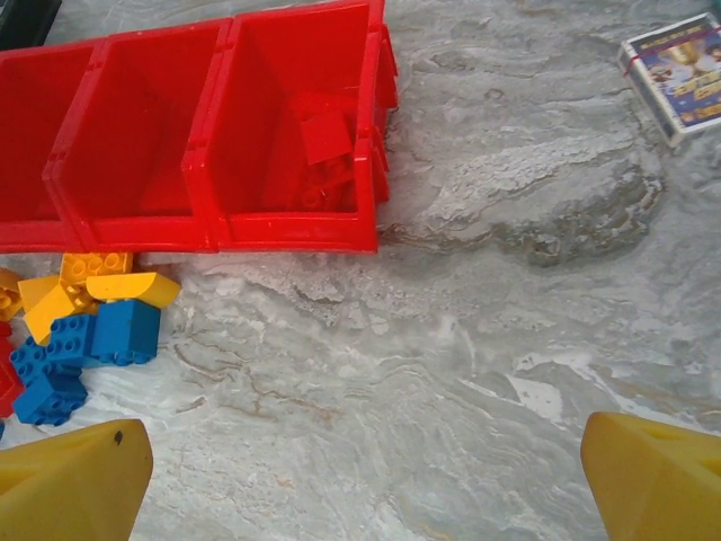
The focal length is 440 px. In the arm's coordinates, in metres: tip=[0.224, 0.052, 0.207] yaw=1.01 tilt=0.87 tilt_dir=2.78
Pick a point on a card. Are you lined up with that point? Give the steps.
Card: at (679, 74)
Where the gripper would land if lowered vertically: (442, 451)
Gap right in the image ≈ 0.185 m
Gap up in the image ≈ 0.233 m
Image right, in the arm's axes = (cos(yaw), sin(yaw)) = (cos(1.01), sin(1.01)) = (0.532, 0.847)
Image up, in the arm's axes = (-sin(yaw), cos(yaw)) = (-0.847, 0.532)
Move = gap right * image right + gap up * image up = 0.185 * (0.532, 0.847) + 0.233 * (-0.847, 0.532) = (-0.099, 0.281) m
Goal = tip + move = (0.224, 0.052) + (-0.099, 0.281) = (0.125, 0.333) m
Distance to move = sqrt((-0.099)^2 + 0.281^2) = 0.298 m
Lined up (within 0.02 m)? 0.298 >= 0.02, so no
